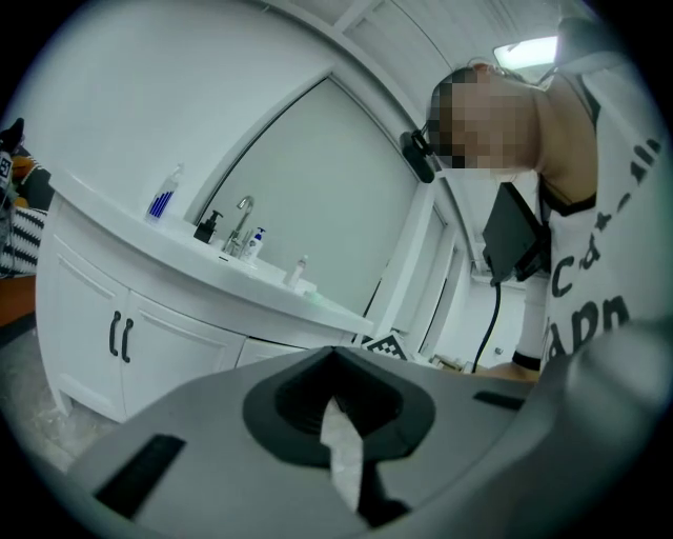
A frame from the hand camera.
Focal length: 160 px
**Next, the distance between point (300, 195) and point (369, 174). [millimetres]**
747 millimetres

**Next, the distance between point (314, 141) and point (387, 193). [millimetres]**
871 millimetres

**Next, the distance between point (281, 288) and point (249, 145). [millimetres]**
1016 millimetres

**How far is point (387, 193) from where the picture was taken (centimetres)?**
Approximately 150.8 centimetres.

